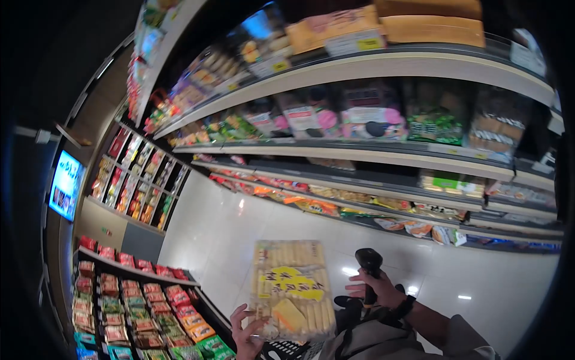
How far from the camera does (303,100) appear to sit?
43.2 cm

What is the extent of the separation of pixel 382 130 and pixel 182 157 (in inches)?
75.17

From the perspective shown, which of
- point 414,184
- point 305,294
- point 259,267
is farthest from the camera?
point 414,184

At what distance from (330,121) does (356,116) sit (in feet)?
0.27

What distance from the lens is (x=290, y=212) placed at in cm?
179.1

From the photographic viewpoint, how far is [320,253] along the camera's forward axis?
19.02 inches

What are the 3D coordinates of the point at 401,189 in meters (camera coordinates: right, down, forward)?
(0.441, 0.043, 0.632)

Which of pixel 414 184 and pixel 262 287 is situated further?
pixel 414 184

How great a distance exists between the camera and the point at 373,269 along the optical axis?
0.38 meters

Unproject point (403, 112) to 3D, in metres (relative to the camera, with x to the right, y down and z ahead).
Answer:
(0.256, -0.150, 0.341)

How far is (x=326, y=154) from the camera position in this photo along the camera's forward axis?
74.2 centimetres

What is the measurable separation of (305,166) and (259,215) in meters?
1.40

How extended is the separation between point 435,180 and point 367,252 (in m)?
0.35

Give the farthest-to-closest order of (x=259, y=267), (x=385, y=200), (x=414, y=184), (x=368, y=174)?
(x=385, y=200) > (x=368, y=174) > (x=414, y=184) > (x=259, y=267)

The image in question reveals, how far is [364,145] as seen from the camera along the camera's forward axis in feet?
1.59

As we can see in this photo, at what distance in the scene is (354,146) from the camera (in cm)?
51.1

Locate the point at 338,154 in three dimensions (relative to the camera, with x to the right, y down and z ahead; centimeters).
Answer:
(18.6, -9.2, 69.7)

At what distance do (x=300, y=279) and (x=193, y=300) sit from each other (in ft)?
7.05

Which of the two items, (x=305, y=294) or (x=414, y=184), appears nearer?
(x=305, y=294)

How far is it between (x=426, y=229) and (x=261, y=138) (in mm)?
1085

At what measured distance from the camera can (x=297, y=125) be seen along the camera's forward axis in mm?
517

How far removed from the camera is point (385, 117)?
35.8 centimetres

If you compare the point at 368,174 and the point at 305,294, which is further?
the point at 368,174
